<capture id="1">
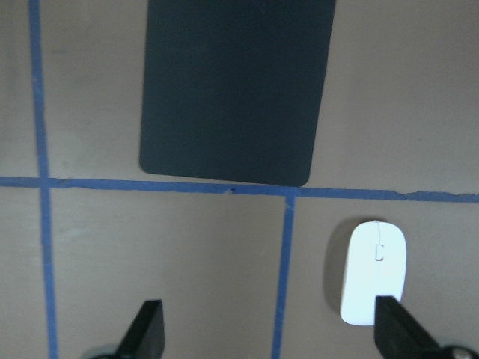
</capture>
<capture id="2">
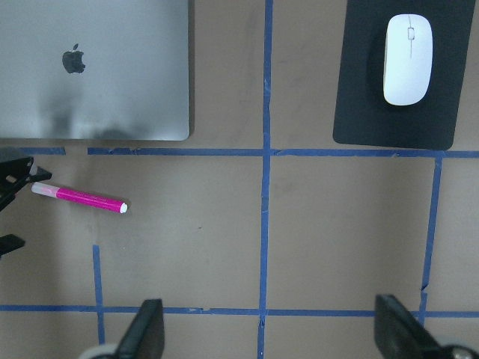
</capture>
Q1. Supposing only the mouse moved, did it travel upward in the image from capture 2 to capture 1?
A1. no

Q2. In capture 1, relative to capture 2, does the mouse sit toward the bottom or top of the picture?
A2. bottom

